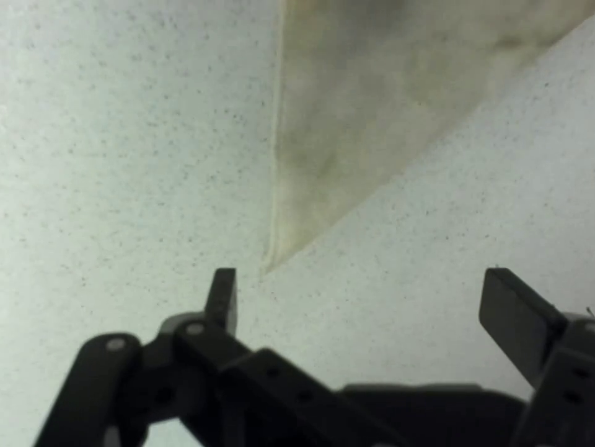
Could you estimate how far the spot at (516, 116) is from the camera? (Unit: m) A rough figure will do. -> 0.26
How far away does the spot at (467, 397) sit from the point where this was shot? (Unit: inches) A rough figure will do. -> 4
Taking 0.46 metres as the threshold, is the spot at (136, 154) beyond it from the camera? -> No.
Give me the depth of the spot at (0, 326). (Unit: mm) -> 288
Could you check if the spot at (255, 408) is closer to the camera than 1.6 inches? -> No.
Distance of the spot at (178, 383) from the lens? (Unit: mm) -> 112
